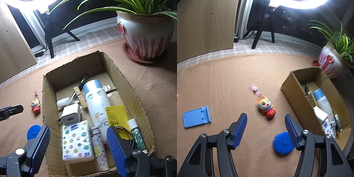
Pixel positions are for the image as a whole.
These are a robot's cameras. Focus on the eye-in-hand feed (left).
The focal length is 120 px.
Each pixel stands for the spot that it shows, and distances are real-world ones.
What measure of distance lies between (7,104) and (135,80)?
44.7 centimetres

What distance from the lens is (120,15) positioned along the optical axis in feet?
0.817

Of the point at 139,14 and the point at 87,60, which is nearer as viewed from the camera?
the point at 139,14

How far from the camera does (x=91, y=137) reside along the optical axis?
20.3 cm

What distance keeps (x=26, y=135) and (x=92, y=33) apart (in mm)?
503

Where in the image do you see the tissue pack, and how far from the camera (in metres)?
[77,141], 0.196 metres

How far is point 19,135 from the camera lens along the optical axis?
0.921 ft

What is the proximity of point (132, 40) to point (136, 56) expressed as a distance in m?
0.076

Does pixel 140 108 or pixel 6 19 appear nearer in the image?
pixel 140 108

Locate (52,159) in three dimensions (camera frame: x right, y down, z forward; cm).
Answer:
(-5.9, 12.0, 17.4)

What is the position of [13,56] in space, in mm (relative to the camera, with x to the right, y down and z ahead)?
(-334, -155, 458)

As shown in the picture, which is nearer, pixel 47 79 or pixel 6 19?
pixel 47 79

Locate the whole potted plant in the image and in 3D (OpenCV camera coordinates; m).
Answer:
(145, 38), at (0.134, -0.118, 0.239)

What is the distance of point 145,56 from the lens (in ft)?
0.989

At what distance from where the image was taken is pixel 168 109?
217mm

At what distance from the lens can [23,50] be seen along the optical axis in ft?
1.490

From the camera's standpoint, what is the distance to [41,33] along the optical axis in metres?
0.507

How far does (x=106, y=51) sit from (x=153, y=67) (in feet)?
0.559

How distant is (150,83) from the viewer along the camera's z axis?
27.2 centimetres
